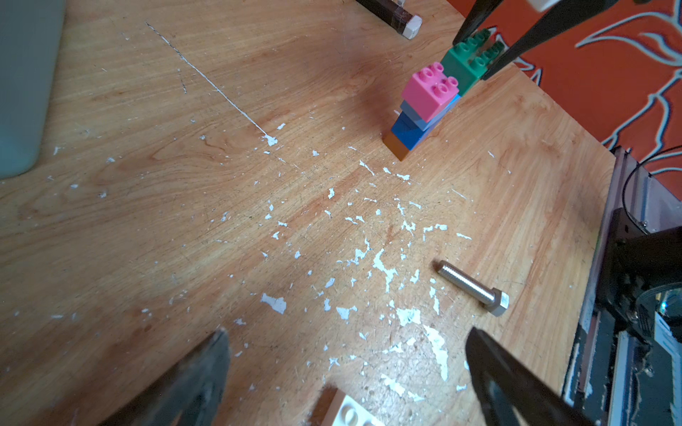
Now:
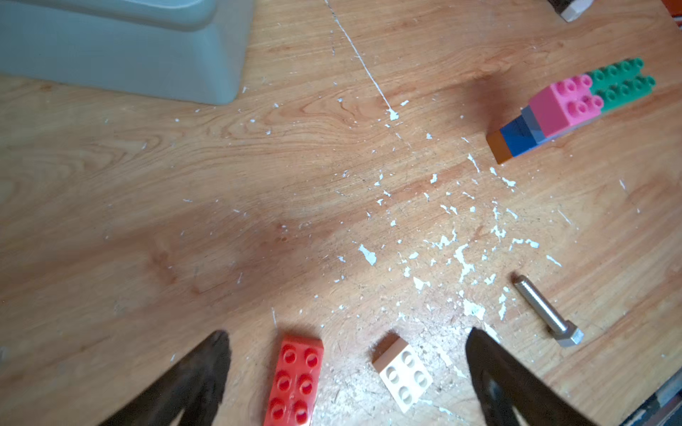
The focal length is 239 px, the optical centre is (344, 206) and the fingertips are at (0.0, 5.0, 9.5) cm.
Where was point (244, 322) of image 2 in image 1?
out of view
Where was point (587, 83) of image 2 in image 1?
[440, 69]
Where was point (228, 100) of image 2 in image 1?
[21, 169]
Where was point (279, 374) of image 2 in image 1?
out of view
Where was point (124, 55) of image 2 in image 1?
out of view
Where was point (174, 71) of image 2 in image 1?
out of view
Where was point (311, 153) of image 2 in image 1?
[173, 205]
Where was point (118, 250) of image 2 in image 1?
out of view
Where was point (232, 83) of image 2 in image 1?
[24, 149]
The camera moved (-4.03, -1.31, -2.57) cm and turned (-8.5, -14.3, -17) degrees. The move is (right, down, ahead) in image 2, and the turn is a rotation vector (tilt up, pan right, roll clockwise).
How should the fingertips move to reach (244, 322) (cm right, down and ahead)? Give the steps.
Same point in image 1: out of view, so can't triangulate
Estimated depth ≈ 18.9 cm
Right of the camera ≈ -8.0 cm
Down from the camera ≈ 8.7 cm
Offset = (right, down, depth) − fingertips = (-8.0, 8.7, 18.9) − (0.0, 5.0, 9.5) = (-8.0, 3.7, 9.4) cm
Between the fingers? no
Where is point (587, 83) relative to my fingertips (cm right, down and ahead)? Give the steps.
Same point in image 1: (440, 69)
Lens distortion: small
Corrected for the turn = (440, 69) rotated by (8.5, 14.3, 17) degrees = (591, 42)
Shift in y = 42 − 83 = -41 px
Pixels from centre = 42 − 206 = -164 px
Depth = (focal length × move down − pixels from centre × move ahead) / shift = (239 × (-1.31) − (-164) × (-2.57)) / (-41) = (-313.09 − 421.48) / (-41) = -734.57 / (-41) = 17.9 cm
Right of the camera ≈ 18.2 cm
Down from the camera ≈ -8.6 cm
Offset = (right, down, depth) − fingertips = (18.2, -8.6, 17.9) − (0.0, 5.0, 9.5) = (18.2, -13.6, 8.4) cm
Between the fingers? no
